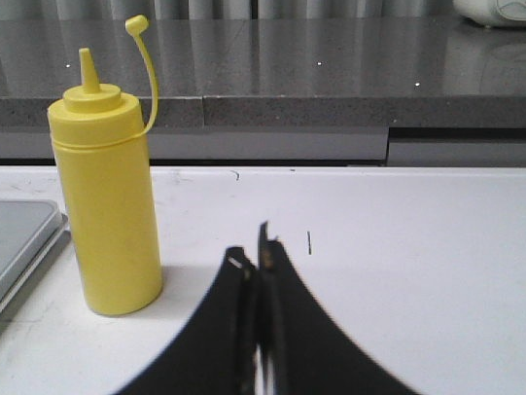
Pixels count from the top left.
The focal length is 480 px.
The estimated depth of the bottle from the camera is 31.2 centimetres.
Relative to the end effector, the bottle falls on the left.
